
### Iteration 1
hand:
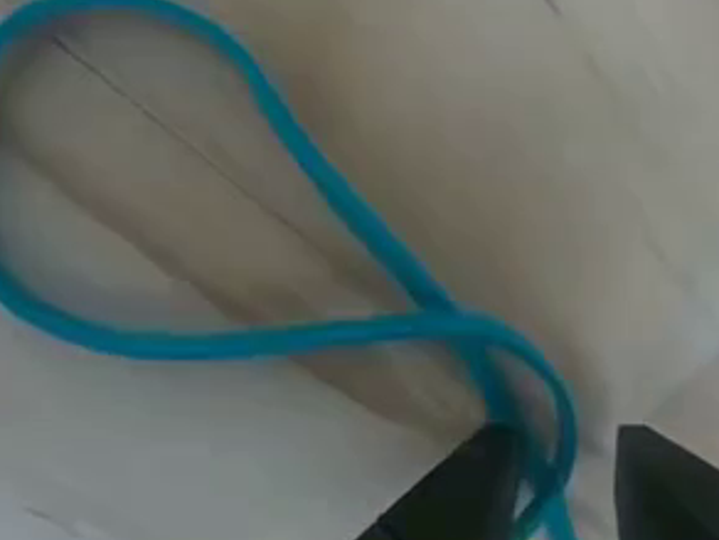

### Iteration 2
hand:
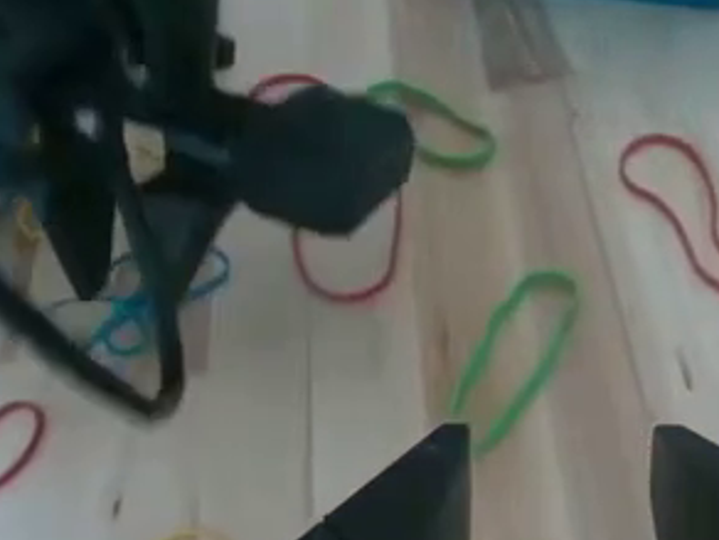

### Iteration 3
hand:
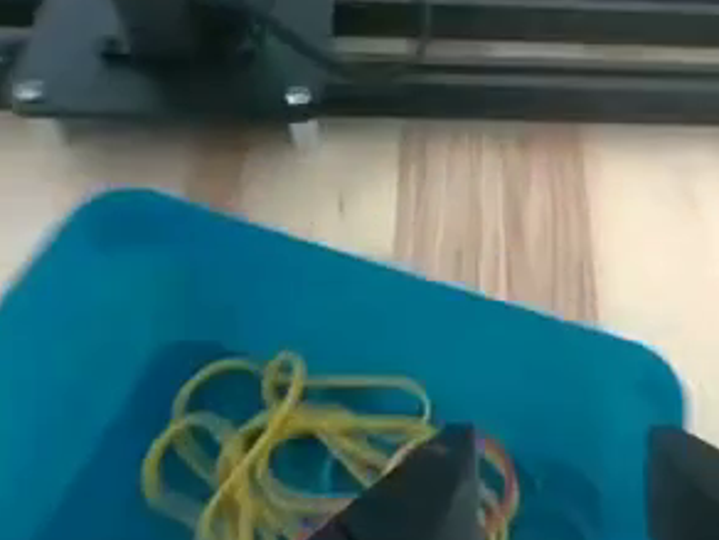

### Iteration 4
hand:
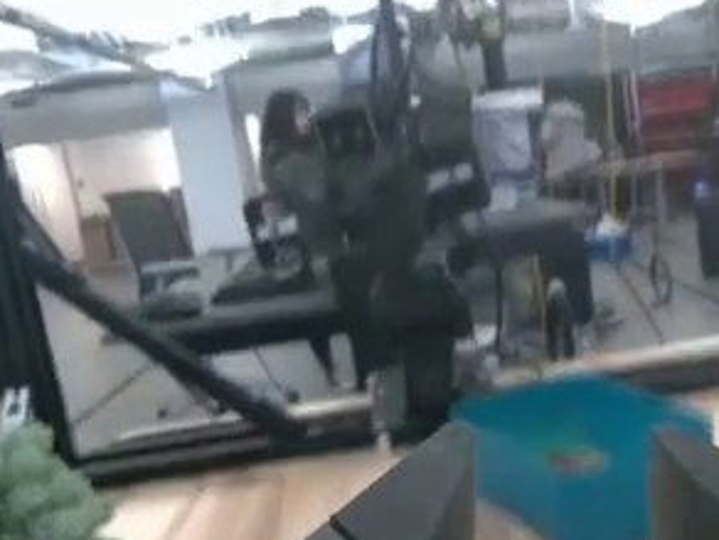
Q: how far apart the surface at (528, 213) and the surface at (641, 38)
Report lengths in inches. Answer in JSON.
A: {"answer_in": 130.5}
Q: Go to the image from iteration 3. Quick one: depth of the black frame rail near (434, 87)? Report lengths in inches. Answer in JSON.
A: {"answer_in": 13.8}
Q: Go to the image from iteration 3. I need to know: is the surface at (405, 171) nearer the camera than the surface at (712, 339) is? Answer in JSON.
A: {"answer": false}
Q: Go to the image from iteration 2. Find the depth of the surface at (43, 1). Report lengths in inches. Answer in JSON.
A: {"answer_in": 8.8}
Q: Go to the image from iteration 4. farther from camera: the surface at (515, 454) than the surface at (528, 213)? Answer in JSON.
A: {"answer": false}
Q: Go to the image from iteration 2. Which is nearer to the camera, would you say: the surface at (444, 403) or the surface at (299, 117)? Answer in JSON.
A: {"answer": "surface at (299, 117)"}
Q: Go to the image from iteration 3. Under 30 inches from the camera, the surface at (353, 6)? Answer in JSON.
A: {"answer": true}
